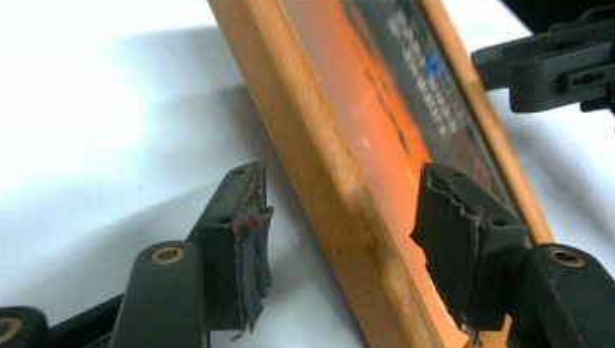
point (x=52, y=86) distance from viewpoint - 131 millimetres
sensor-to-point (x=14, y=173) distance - 111 millimetres
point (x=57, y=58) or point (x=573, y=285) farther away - point (x=57, y=58)
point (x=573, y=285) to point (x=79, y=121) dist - 145 millimetres
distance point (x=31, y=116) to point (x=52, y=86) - 15 millimetres
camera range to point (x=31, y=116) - 122 millimetres
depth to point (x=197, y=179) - 137 millimetres
